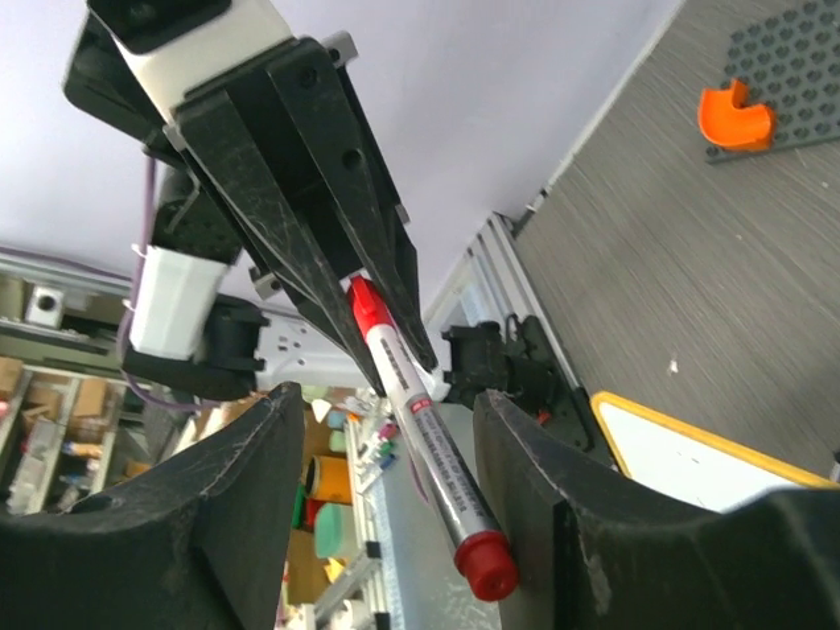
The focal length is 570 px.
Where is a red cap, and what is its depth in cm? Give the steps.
Position in the image: (482, 558)
Endpoints: (472, 535), (503, 598)
Size in the image = sqrt((503 - 472)^2 + (598 - 535)^2) = 70 px
Real size: about 1.2 cm
Depth = focal length * real size / size in the image = 570 * 1.2 / 70 = 9.8 cm
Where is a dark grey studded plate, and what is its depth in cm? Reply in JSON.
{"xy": [801, 54], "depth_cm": 46.9}
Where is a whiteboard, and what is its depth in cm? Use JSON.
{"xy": [676, 458], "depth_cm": 32.2}
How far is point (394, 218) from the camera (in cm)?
24.1
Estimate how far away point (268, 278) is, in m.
0.256
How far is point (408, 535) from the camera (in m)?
0.888
